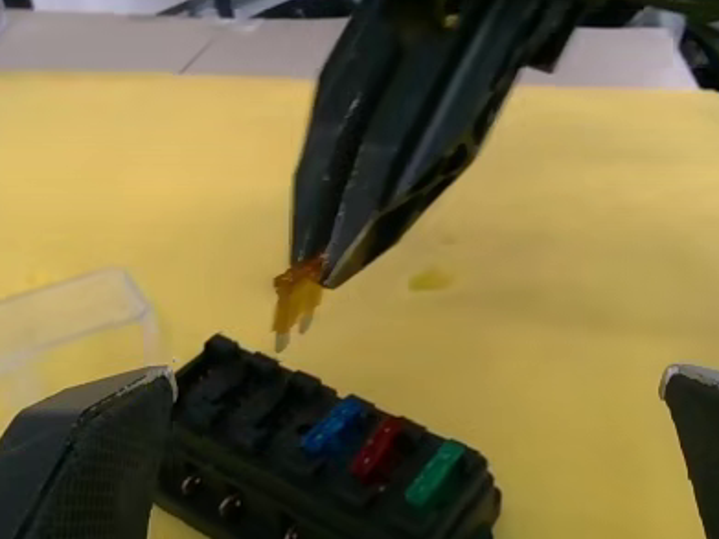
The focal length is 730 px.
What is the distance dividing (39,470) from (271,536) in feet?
0.363

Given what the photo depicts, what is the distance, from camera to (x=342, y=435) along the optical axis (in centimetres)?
16.9

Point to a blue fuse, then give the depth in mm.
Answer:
(333, 425), 168 mm

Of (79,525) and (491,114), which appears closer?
(79,525)

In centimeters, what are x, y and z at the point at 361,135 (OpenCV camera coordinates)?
(0.0, -2.7, 14.9)

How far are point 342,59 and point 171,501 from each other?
0.381 ft

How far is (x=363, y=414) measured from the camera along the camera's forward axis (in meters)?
0.175

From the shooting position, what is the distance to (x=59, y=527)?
0.065 m

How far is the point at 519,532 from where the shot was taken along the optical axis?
18.1cm

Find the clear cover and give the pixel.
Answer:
(2,361)

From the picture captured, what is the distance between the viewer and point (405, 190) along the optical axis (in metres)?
0.142

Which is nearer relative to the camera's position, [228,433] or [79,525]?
[79,525]

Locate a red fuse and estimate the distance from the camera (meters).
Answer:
[381,446], 0.162 meters

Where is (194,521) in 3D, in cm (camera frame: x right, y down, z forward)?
(-4.3, 6.4, 18.0)

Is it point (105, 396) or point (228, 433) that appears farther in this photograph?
point (228, 433)

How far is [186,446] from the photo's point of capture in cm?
17.7

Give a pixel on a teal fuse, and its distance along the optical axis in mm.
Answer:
[436,473], 156 mm

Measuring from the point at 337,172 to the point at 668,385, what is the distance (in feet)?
0.249

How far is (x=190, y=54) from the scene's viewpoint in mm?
591

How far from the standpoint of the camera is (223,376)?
19.1cm
